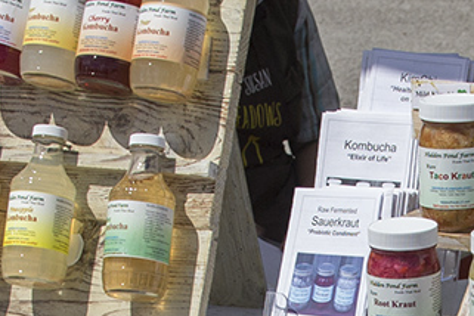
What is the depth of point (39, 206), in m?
2.929
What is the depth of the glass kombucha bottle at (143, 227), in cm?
289.7
